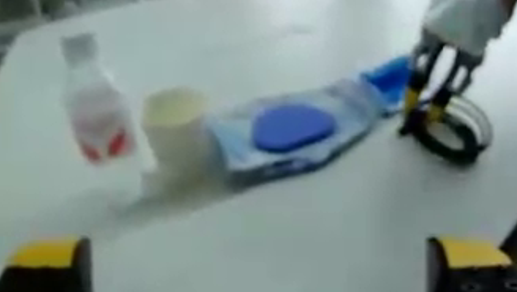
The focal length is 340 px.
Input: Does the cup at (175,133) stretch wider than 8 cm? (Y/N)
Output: N.
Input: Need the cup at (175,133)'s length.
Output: About 9.7 cm, I think.
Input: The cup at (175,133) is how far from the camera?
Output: It's about 30.1 cm away.
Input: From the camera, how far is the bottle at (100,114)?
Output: Roughly 26.1 cm from the viewpoint.
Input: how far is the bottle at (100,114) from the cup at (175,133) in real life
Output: ~7.3 cm
